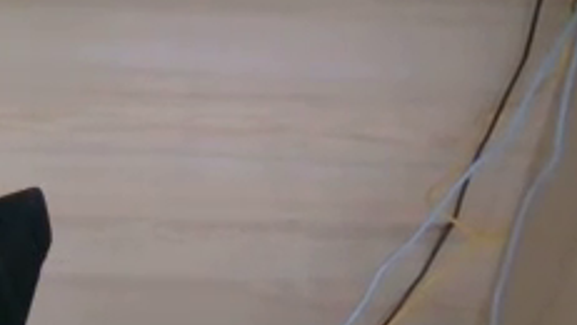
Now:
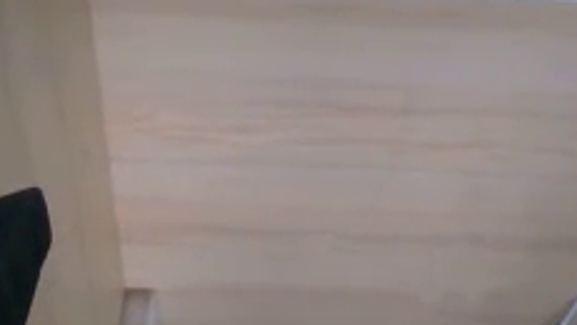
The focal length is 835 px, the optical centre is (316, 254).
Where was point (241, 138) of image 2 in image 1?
[31, 125]
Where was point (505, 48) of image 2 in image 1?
[272, 32]
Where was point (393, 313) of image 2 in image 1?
[226, 301]
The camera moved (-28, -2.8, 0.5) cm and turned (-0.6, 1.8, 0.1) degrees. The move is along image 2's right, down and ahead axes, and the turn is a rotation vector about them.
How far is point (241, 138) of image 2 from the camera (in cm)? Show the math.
In image 1: (31, 125)
Lens distortion: small
Corrected for the turn = (31, 125) rotated by (0.6, -1.8, -0.1) degrees = (1, 115)
Shift in x = 1 − 241 = -240 px
Pixels from centre = 1 − 316 = -315 px
Depth = (focal length × move right − pixels from centre × move ahead) / shift = (835 × (-28) − (-315) × 0.5) / (-240) = (-23380 − (-157.5)) / (-240) = -23222.5 / (-240) = 96.8 cm
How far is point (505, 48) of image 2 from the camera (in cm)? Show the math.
In image 1: (272, 32)
Lens distortion: small
Corrected for the turn = (272, 32) rotated by (0.6, -1.8, -0.1) degrees = (245, 22)
Shift in x = 245 − 505 = -260 px
Pixels from centre = 245 − 316 = -71 px
Depth = (focal length × move right − pixels from centre × move ahead) / shift = (835 × (-28) − (-71) × 0.5) / (-260) = (-23380 − (-35.5)) / (-260) = -23344.5 / (-260) = 89.8 cm
